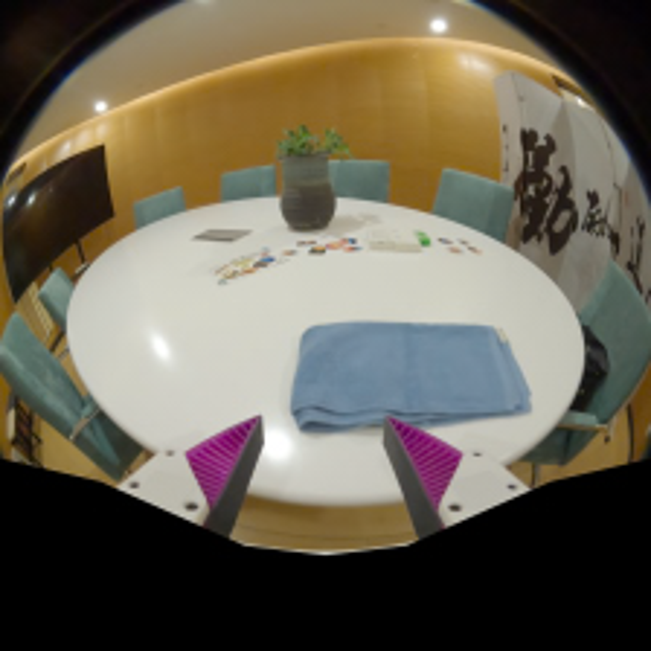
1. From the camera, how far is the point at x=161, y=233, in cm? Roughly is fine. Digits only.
121
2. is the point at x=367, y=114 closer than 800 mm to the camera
Nope
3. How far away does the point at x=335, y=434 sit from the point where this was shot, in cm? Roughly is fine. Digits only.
29
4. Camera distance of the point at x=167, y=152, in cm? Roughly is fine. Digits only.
232
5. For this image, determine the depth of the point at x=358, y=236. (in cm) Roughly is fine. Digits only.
79
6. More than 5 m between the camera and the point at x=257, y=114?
Nope
